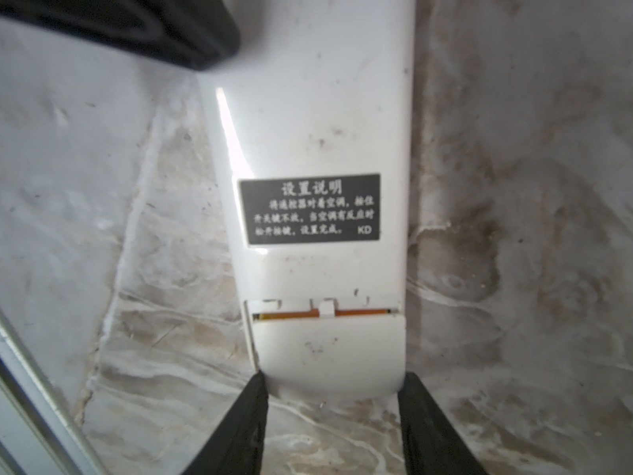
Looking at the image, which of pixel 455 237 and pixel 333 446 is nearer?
pixel 455 237

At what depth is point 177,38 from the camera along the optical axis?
0.058 m

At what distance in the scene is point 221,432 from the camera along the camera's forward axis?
0.068 m

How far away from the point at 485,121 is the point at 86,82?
0.123 meters

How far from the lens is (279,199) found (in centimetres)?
7.2

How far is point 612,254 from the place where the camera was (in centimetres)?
8.6

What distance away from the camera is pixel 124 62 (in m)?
0.084

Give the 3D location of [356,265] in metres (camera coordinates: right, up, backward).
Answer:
(0.012, -0.007, -0.076)

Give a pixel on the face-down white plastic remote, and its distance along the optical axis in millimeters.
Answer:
[317,123], 67 millimeters

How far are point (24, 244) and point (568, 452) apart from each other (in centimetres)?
23.9

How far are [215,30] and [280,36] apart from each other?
1.4 centimetres

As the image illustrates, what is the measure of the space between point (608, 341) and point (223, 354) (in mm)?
152

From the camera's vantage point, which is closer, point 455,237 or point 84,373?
point 455,237

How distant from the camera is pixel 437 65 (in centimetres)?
7.5

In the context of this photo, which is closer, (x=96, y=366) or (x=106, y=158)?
(x=106, y=158)

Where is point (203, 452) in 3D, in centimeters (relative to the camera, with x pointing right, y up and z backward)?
(-2.6, -4.6, -6.3)

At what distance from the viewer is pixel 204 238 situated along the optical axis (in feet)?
0.323

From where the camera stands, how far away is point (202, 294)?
106 millimetres

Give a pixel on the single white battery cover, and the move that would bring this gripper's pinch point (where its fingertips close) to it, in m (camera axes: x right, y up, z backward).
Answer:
(330, 345), offset (-0.001, 0.018, 0.010)
